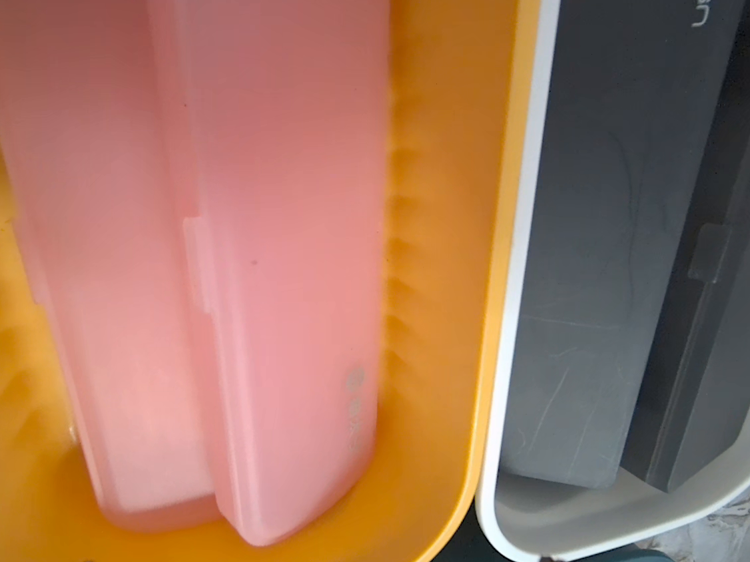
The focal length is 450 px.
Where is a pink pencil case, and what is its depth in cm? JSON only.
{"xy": [184, 44], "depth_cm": 11.4}
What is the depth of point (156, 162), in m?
0.133
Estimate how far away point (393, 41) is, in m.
0.148
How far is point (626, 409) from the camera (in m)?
0.173
